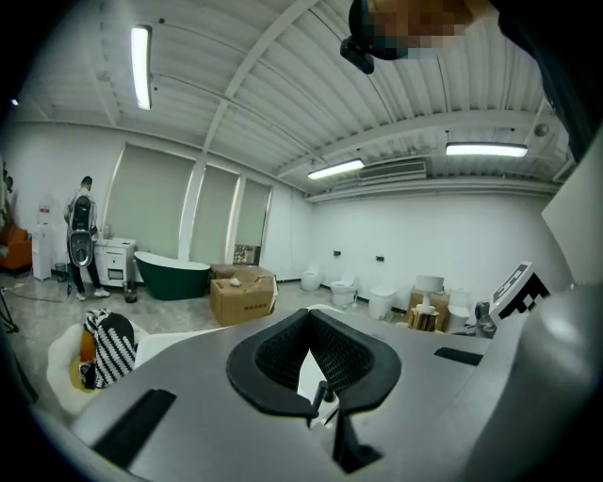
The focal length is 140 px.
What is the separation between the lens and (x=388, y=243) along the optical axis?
2847 mm

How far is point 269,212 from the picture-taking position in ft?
11.526

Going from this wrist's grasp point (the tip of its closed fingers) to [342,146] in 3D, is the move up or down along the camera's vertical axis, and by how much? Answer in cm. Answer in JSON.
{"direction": "up", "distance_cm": 154.5}

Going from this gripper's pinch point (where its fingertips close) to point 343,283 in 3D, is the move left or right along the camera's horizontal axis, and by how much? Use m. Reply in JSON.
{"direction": "right", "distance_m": 0.840}

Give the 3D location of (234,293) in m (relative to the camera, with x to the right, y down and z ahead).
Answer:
(-0.877, 0.649, 1.604)

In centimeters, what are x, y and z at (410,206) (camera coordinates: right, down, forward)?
(224.1, -73.6, 258.5)

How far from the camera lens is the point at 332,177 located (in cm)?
329.4

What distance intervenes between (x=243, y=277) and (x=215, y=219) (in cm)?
162.6

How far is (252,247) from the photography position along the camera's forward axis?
11.135 ft

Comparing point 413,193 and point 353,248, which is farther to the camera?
point 353,248

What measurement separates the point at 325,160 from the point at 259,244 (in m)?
2.459

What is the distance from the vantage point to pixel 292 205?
3975mm

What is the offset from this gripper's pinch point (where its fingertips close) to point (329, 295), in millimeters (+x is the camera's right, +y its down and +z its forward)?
(590, 1275, 3228)

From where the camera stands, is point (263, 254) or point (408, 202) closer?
point (408, 202)

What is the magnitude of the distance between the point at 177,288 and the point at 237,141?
274.9 cm

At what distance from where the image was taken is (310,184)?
3894 millimetres

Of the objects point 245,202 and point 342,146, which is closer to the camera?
point 342,146

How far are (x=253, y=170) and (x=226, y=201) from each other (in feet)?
3.340

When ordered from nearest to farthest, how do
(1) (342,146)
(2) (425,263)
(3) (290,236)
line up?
1. (1) (342,146)
2. (2) (425,263)
3. (3) (290,236)

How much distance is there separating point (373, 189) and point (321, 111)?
1.823m

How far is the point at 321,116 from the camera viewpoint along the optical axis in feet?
5.180

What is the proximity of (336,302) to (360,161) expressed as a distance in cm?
270.6

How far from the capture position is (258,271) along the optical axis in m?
2.091

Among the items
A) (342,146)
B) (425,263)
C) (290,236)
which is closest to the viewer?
(342,146)

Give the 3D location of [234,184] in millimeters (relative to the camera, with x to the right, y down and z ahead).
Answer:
(-1626, -1317, 2952)

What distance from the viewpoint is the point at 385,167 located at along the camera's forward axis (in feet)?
7.059

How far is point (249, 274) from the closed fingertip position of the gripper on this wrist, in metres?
2.067
